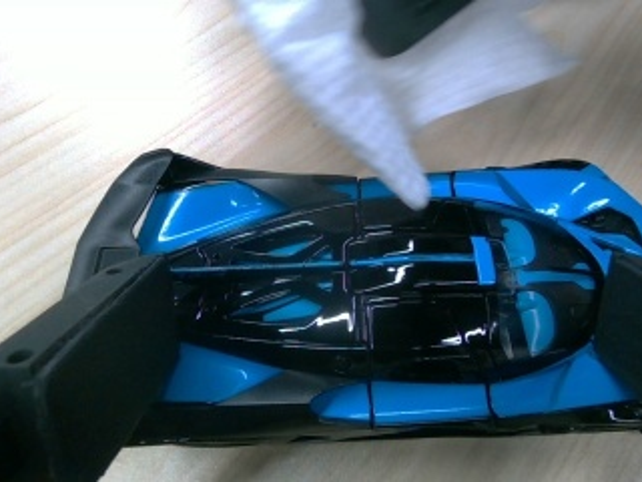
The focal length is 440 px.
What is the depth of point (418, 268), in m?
0.09
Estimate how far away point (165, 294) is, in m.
0.08
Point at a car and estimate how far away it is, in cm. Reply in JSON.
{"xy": [386, 322], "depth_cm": 8.3}
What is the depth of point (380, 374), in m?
0.08
